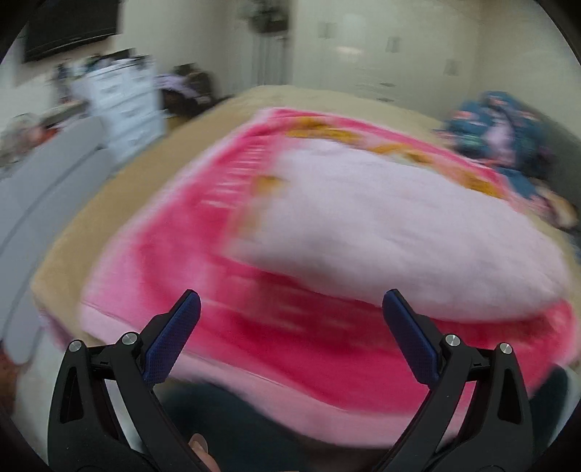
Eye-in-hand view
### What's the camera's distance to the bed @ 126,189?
About 14.8 inches

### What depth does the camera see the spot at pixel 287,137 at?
About 22.6 inches

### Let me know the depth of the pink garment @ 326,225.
About 7.2 inches

